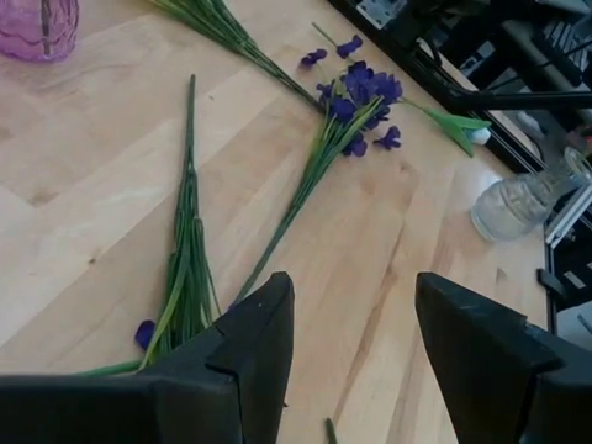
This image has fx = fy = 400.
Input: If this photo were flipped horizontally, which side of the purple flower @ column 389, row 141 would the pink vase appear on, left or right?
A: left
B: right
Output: B: right
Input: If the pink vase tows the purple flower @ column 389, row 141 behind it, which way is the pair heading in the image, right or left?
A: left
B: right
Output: A: left
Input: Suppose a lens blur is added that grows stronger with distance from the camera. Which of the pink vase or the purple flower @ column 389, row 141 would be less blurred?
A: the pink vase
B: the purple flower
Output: A: the pink vase
